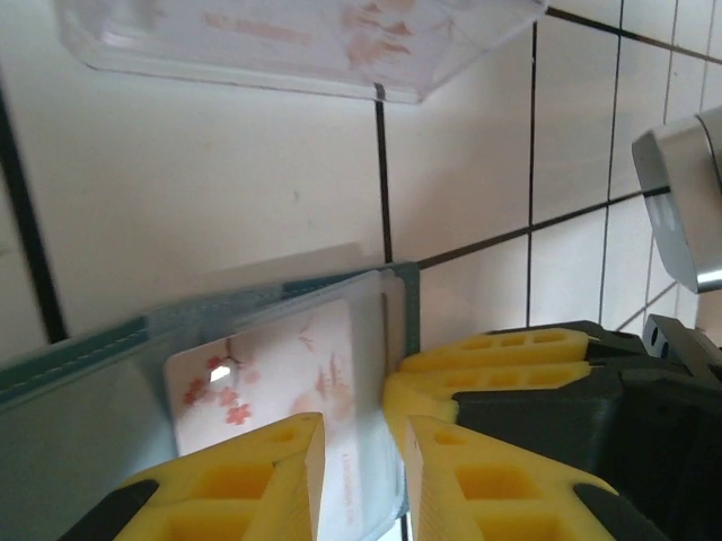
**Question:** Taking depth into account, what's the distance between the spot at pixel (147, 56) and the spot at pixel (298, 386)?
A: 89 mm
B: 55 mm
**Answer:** A

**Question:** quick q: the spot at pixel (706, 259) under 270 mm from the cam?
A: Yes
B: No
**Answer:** A

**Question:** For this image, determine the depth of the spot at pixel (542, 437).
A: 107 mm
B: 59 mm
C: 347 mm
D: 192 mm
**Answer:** A

